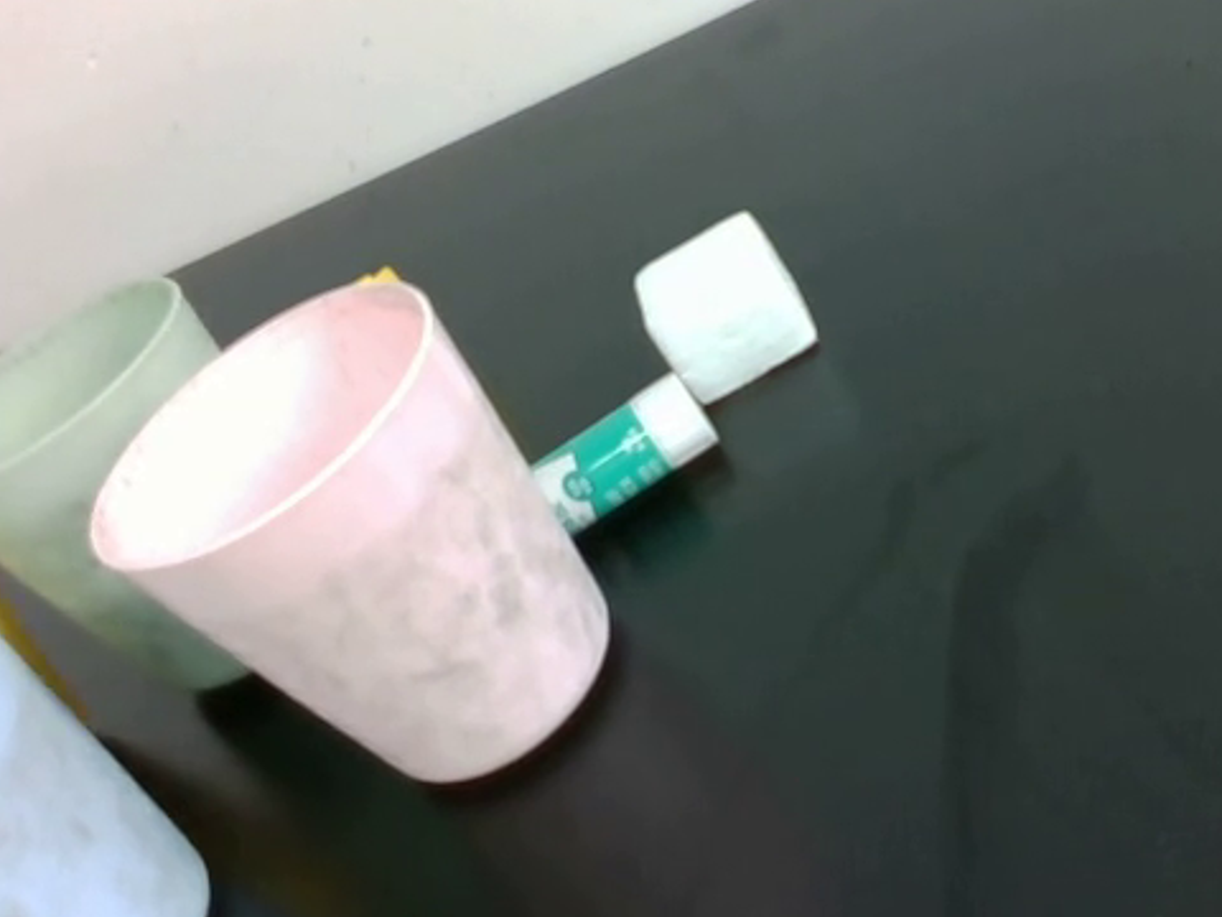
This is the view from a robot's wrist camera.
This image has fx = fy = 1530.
the pink cup @ x=372, y=546 width (real) - 6 centimetres
Euclidean the green-labelled tube @ x=619, y=457–the pink cup @ x=372, y=546 - 9 centimetres
the pink cup @ x=372, y=546 max extent - 10 centimetres
